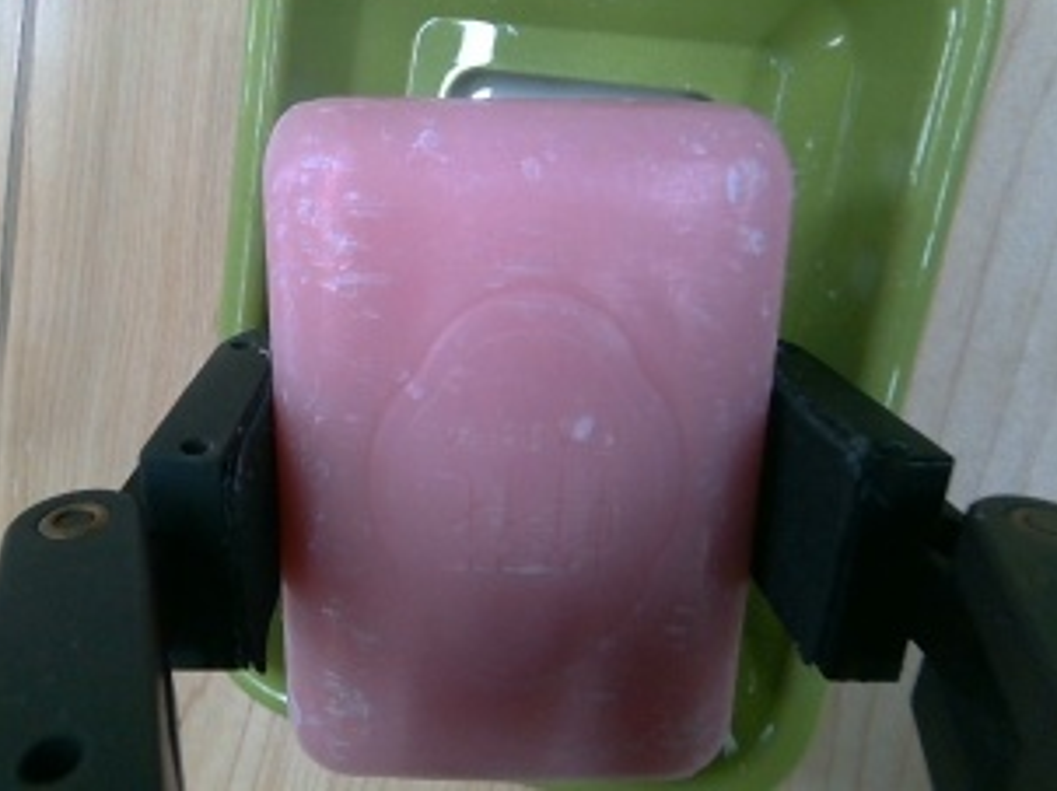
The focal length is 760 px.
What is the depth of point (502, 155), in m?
0.074
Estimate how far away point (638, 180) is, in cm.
7.4
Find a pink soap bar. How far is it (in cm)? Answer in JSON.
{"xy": [526, 250], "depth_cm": 7.6}
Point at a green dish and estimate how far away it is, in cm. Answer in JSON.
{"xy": [838, 40], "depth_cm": 10.1}
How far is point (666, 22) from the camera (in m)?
0.109
